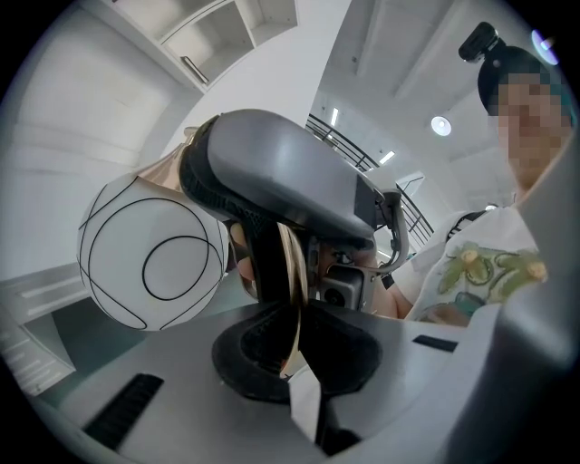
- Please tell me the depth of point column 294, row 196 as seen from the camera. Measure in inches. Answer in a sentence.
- Its depth is about 2.0 in.
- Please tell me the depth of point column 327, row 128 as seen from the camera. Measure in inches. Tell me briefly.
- Roughly 145.0 in.
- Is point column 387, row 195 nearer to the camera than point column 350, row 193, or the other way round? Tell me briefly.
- Point column 350, row 193, it seems.
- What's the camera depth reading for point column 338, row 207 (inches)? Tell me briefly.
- About 2.5 in from the camera.
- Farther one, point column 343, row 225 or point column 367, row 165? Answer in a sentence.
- Point column 367, row 165 is farther.
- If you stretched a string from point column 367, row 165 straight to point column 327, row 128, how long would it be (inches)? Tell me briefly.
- Somewhere around 68.3 in.
